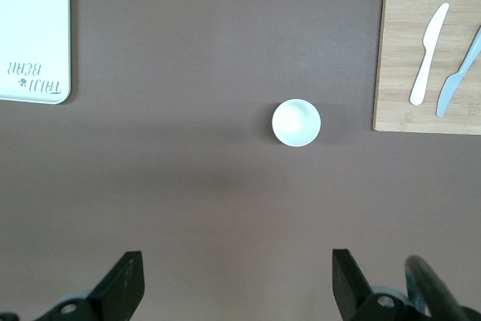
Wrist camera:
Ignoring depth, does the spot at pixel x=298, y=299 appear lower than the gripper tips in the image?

yes

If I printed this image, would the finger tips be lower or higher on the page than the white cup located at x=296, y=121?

lower

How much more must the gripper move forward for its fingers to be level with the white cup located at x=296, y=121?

42.4 cm

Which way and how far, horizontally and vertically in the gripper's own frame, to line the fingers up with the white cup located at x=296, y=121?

right by 8.3 cm, up by 4.0 cm

